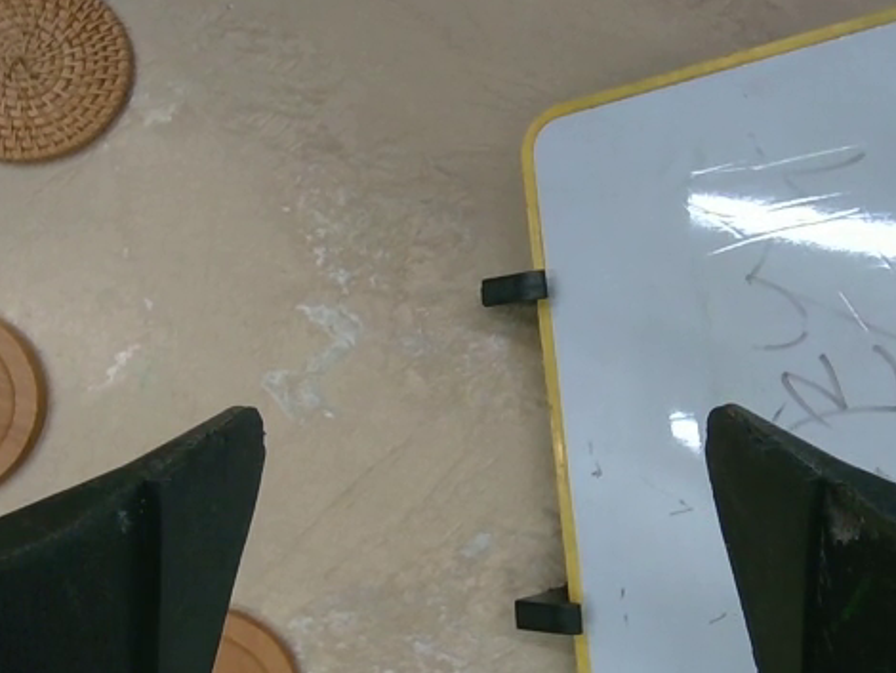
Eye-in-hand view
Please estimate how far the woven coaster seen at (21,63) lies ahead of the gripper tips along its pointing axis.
Still 24.6 centimeters.

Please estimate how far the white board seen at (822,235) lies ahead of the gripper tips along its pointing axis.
Still 13.5 centimeters.

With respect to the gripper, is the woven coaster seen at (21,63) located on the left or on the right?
The woven coaster seen at (21,63)? left.

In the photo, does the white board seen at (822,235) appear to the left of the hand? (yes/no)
No

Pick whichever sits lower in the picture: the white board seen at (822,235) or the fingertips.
The fingertips are lower in the picture.

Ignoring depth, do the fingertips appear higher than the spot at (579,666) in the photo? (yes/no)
Yes.

